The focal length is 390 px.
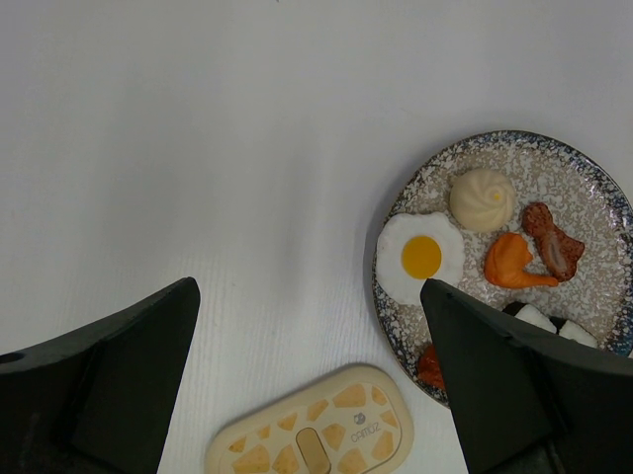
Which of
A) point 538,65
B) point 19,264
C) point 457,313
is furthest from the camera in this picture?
point 538,65

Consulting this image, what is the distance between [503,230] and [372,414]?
214 millimetres

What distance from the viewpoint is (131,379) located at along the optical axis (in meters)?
0.095

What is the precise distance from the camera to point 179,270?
0.346 meters

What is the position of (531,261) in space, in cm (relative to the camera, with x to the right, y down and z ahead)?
(20.8, 2.0, 37.3)

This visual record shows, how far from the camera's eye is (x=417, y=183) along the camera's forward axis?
356 mm

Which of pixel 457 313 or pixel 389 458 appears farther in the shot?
pixel 389 458

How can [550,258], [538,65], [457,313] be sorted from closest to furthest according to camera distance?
[457,313], [550,258], [538,65]

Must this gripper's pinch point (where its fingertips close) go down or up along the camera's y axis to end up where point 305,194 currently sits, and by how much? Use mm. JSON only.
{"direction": "up", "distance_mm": 63}

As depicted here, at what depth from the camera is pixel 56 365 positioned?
69mm

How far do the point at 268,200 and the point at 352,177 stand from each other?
0.082 metres

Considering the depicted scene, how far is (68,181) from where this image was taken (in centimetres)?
34.1

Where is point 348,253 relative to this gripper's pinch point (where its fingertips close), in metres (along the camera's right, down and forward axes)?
(0.031, -0.007, 0.212)

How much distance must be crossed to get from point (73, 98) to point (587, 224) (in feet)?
1.656

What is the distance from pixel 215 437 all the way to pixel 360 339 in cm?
15.7

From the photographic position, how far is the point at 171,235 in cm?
34.7

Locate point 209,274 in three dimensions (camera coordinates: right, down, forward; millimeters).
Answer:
(-98, 30, 348)

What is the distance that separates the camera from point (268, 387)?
0.348 meters

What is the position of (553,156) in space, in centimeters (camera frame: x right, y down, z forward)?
(23.1, -8.3, 37.4)

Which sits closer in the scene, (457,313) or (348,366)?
(457,313)

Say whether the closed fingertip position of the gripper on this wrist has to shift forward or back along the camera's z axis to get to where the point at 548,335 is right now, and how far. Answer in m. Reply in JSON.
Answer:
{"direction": "back", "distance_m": 0.058}

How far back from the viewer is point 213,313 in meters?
0.347

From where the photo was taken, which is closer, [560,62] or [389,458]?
[389,458]

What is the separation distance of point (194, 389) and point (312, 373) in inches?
4.17

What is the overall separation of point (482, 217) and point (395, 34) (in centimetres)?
20.0

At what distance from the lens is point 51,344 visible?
0.085 m

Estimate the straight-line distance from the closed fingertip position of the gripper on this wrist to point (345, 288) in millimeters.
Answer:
214
